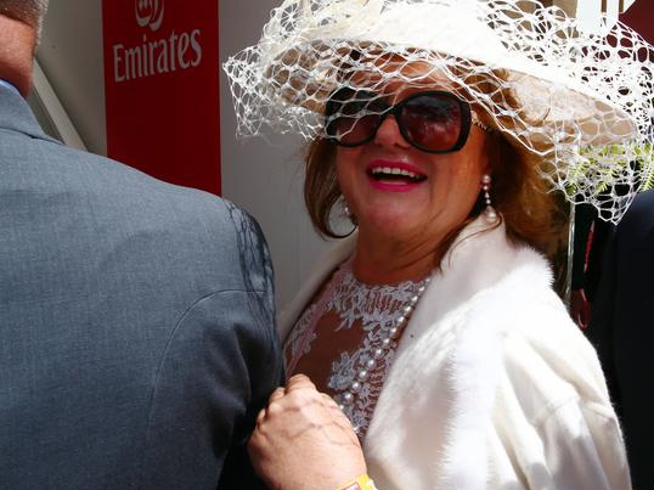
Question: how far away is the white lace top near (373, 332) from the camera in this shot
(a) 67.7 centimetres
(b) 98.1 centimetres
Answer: (b)

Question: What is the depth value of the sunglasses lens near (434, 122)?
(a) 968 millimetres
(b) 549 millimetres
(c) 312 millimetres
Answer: (a)

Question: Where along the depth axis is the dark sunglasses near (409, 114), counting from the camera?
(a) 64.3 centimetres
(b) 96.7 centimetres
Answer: (b)

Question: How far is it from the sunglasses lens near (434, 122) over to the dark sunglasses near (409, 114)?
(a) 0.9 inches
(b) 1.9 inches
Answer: (a)

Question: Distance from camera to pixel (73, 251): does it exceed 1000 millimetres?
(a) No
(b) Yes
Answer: (a)

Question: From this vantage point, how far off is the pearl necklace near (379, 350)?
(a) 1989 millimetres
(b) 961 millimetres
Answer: (b)

